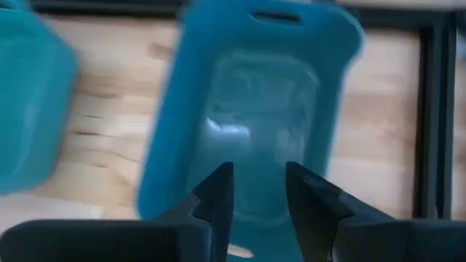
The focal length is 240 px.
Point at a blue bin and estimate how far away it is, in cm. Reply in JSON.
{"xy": [254, 109], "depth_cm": 25.1}
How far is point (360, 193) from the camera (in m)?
0.232
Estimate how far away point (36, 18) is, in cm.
24.0
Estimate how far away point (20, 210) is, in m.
0.273
